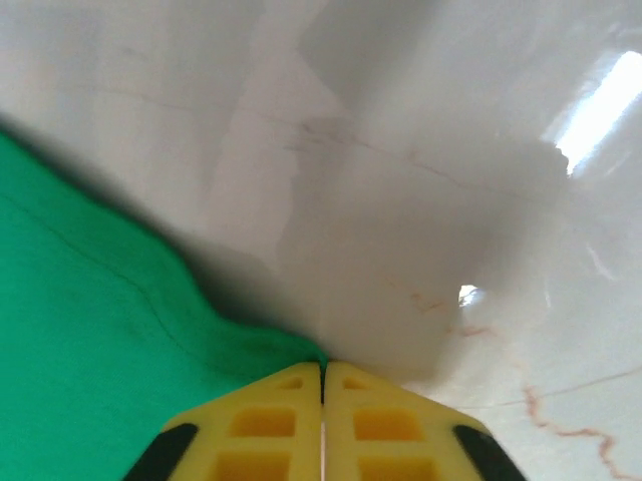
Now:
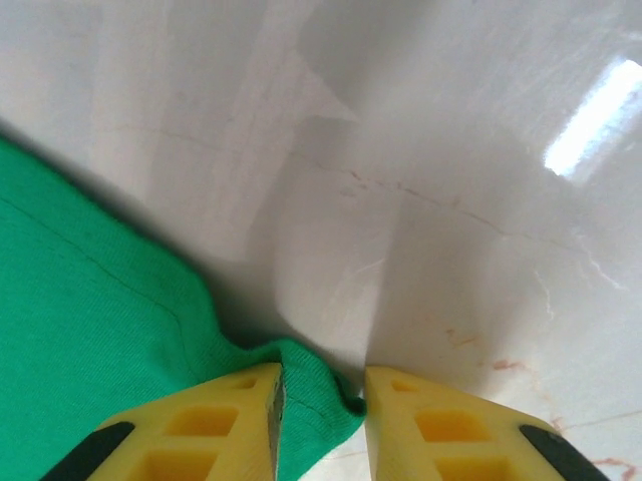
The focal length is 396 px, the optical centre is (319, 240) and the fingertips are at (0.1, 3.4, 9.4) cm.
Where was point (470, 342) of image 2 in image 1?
[437, 307]
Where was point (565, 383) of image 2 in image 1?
[535, 348]
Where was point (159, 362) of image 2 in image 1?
[128, 337]
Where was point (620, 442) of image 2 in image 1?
[598, 410]
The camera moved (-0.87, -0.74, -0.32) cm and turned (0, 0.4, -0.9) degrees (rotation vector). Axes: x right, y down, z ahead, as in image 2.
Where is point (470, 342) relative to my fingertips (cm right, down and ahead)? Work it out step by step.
Same point in image 1: (437, 307)
Lens distortion: small
Corrected for the turn = (437, 307) rotated by (0, -0.4, 0.9) degrees = (433, 309)
Disparity in x = 433 − 470 = -37 px
Pixels from centre = 433 − 319 = 114 px
Depth = (focal length × move right − pixels from centre × move ahead) / disparity = (396 × (-0.87) − 114 × (-0.32)) / (-37) = (-344.52 − (-36.48)) / (-37) = -308.04 / (-37) = 8.3 cm
Right of the camera = (x − centre x) × depth / focal length = (470 − 319) × 8.3 / 396 = 3.2 cm
Down from the camera = (y − centre y) × depth / focal length = (342 − 240) × 8.3 / 396 = 2.1 cm
Offset = (right, down, depth) − fingertips = (3.2, 2.1, 8.3) − (0.1, 3.4, 9.4) = (3.1, -1.3, -1.1) cm
Between the fingers? maybe
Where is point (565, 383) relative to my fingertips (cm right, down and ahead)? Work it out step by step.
Same point in image 1: (535, 348)
Lens distortion: small
Corrected for the turn = (535, 348) rotated by (0, -0.4, 0.9) degrees = (530, 351)
Disparity in x = 530 − 565 = -35 px
Pixels from centre = 530 − 319 = 211 px
Depth = (focal length × move right − pixels from centre × move ahead) / disparity = (396 × (-0.87) − 211 × (-0.32)) / (-35) = (-344.52 − (-67.52)) / (-35) = -277 / (-35) = 7.9 cm
Right of the camera = (x − centre x) × depth / focal length = (565 − 319) × 7.9 / 396 = 4.9 cm
Down from the camera = (y − centre y) × depth / focal length = (383 − 240) × 7.9 / 396 = 2.9 cm
Offset = (right, down, depth) − fingertips = (4.9, 2.9, 7.9) − (0.1, 3.4, 9.4) = (4.8, -0.5, -1.5) cm
Between the fingers? maybe
